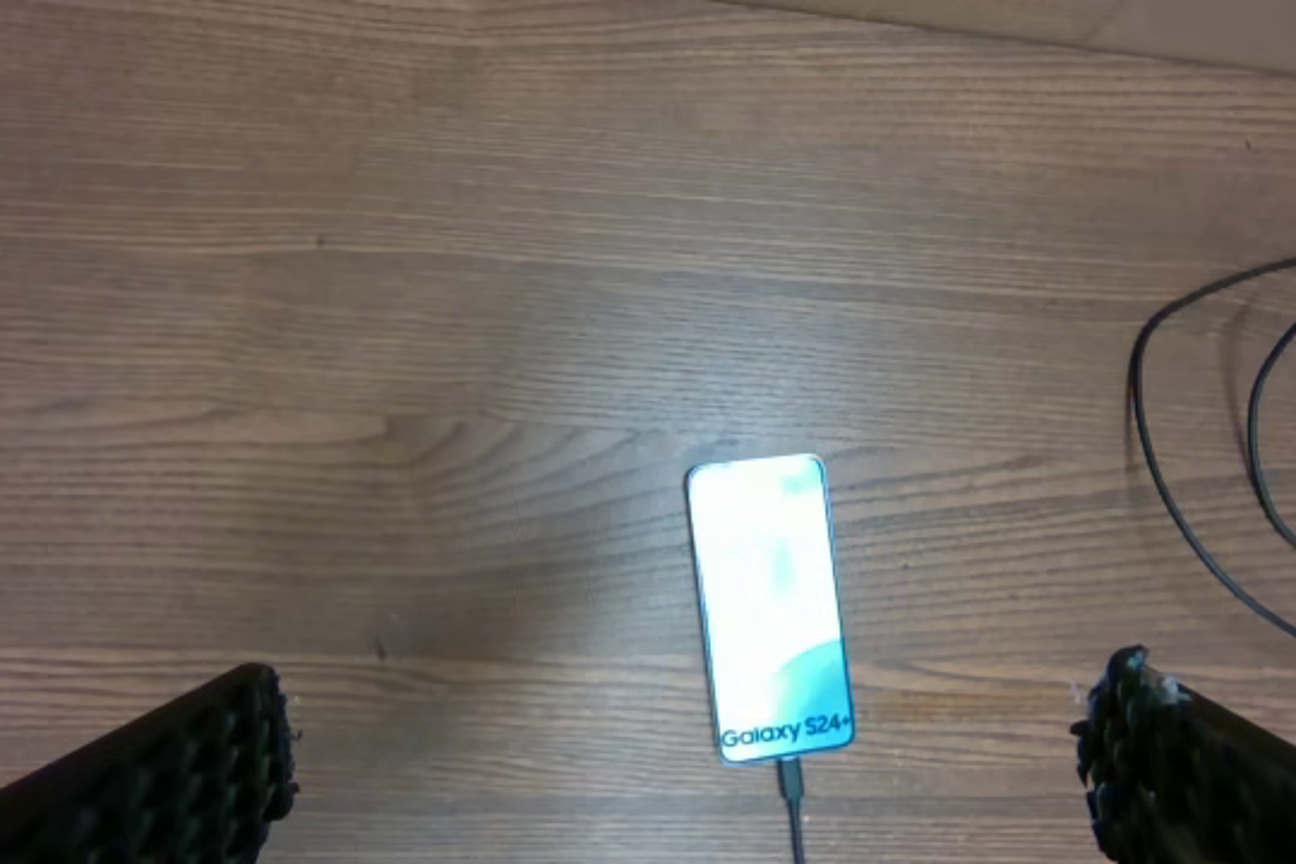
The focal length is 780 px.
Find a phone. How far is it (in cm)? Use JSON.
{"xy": [762, 507], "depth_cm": 42.1}
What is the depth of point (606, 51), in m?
0.44
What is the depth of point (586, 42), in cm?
44.1
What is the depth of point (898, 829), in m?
0.42
